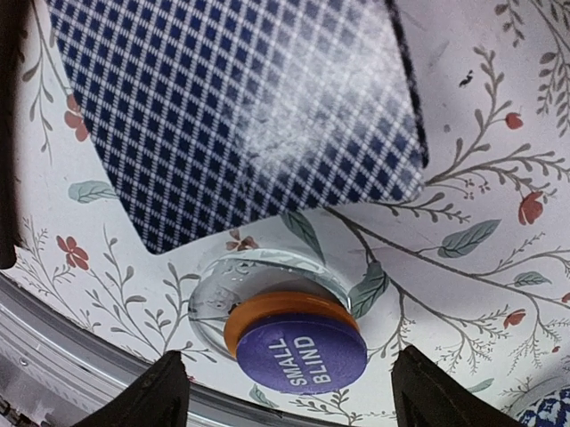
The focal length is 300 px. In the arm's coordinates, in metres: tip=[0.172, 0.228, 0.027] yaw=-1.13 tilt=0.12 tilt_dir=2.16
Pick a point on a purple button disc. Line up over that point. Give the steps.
Purple button disc: pixel (296, 353)
Going straight down, the gripper lands at: (291, 360)
Gap right in the picture: about 0.002 m
Gap up in the picture: about 0.004 m
Picture right, in the arm's axes = (cos(yaw), sin(yaw)) = (cos(-1.13), sin(-1.13)) = (0.427, -0.904)
Picture up, in the arm's axes = (-sin(yaw), cos(yaw)) = (0.904, 0.427)
Move = gap right * picture right + gap up * picture up = 0.002 * (0.427, -0.904) + 0.004 * (0.904, 0.427) = (0.004, 0.000) m
Goal = tip + move = (0.172, 0.228) + (0.004, 0.000) = (0.176, 0.228) m
Distance to move = sqrt(0.004^2 + 0.000^2) = 0.004 m
Already lined up (within 0.02 m)? 0.004 < 0.02, so yes
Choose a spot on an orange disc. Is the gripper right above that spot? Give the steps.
Orange disc: pixel (262, 306)
Going straight down, the gripper lands at: (291, 360)
Gap right in the picture: about -0.009 m
Gap up in the picture: about 0.020 m
Picture right, in the arm's axes = (cos(yaw), sin(yaw)) = (cos(-1.13), sin(-1.13)) = (0.427, -0.904)
Picture up, in the arm's axes = (-sin(yaw), cos(yaw)) = (0.904, 0.427)
Move = gap right * picture right + gap up * picture up = -0.009 * (0.427, -0.904) + 0.020 * (0.904, 0.427) = (0.014, 0.017) m
Goal = tip + move = (0.172, 0.228) + (0.014, 0.017) = (0.186, 0.245) m
Distance to move = sqrt(0.014^2 + 0.017^2) = 0.022 m
Lined up (within 0.02 m)? 0.022 >= 0.02, so no
